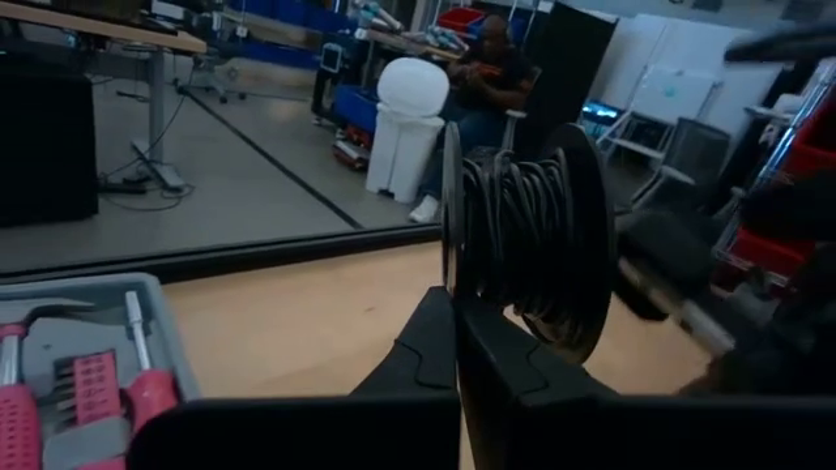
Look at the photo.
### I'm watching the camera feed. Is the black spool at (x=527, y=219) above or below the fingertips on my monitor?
above

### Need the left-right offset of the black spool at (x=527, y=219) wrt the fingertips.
right by 18 millimetres

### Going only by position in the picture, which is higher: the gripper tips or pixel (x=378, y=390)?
the gripper tips

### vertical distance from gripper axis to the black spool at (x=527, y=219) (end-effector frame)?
up by 22 millimetres

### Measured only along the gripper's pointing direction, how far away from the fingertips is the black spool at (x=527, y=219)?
10 millimetres

